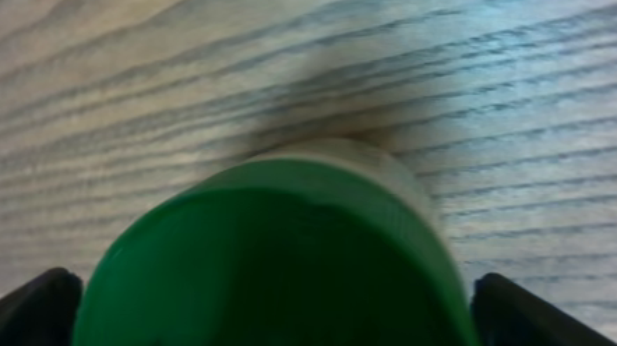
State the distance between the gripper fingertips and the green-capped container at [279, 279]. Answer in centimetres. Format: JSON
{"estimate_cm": 2.1}

